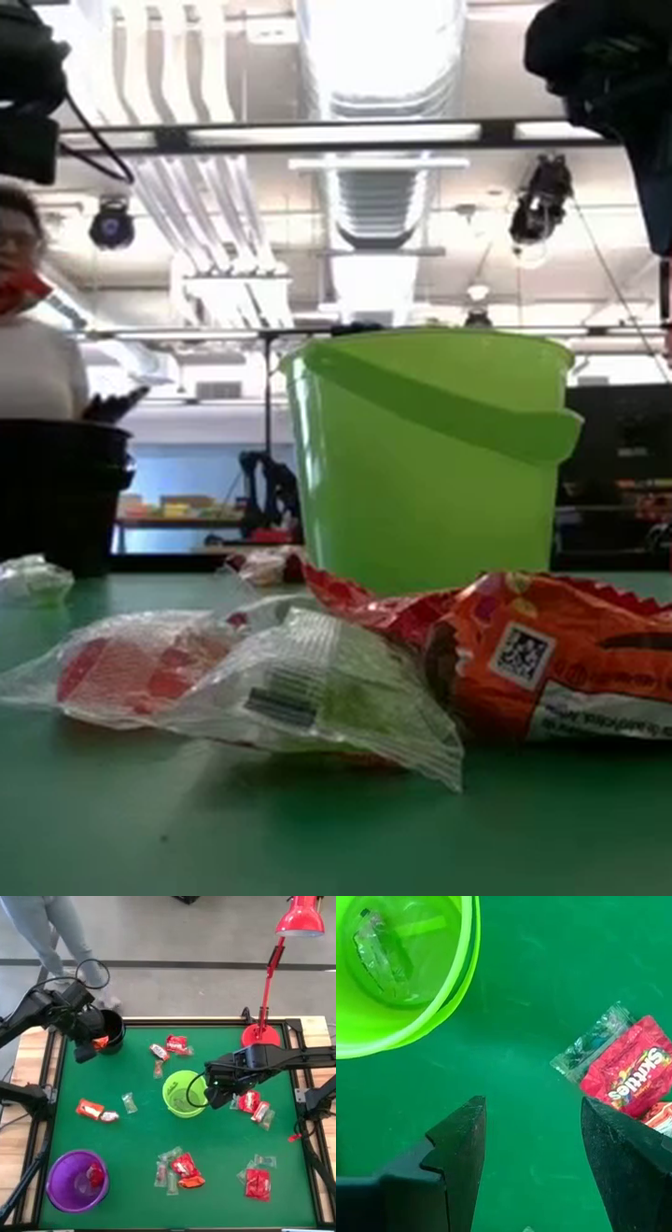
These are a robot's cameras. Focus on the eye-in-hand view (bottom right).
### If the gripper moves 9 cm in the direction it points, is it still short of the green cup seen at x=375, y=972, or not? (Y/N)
Y

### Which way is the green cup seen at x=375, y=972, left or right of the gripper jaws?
left

